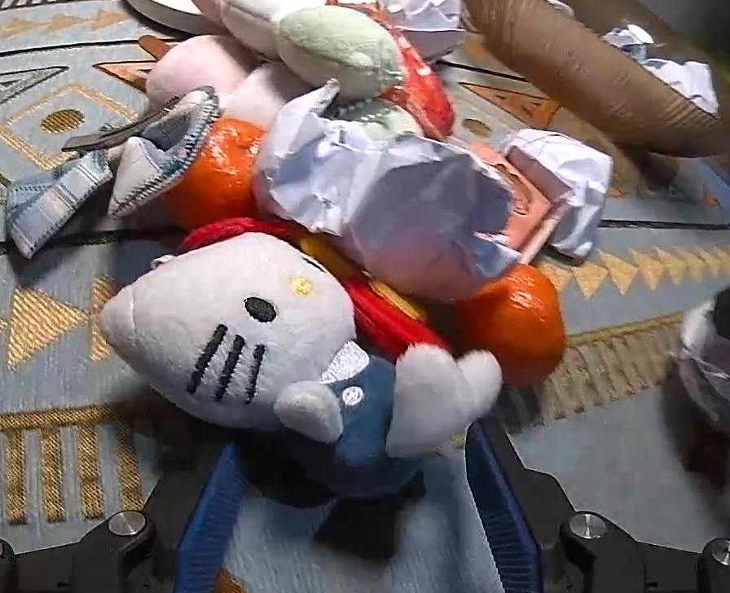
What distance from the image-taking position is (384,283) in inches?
5.11

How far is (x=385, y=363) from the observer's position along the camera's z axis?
118 millimetres

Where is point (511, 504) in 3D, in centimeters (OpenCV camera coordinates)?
(2.8, 3.9, 8.6)

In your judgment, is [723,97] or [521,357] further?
[723,97]

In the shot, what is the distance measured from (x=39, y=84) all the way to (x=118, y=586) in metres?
0.213

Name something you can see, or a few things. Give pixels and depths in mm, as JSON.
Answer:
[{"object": "white cat plush", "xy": [237, 326], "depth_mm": 100}, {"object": "striped cloth", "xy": [63, 198], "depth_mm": 128}]

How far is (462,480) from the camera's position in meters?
0.139

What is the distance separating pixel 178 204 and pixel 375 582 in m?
0.119

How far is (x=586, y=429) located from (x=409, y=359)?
93mm

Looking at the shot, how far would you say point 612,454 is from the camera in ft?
0.525

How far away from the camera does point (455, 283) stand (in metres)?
0.129

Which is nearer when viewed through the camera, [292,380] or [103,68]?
[292,380]

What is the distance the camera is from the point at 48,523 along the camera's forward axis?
0.096 m

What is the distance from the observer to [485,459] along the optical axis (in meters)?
0.104

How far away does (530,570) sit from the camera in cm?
7.1

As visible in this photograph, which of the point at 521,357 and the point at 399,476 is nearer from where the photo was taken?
the point at 399,476

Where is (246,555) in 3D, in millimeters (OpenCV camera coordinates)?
(-29, 64, 110)

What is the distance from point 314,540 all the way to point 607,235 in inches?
8.04
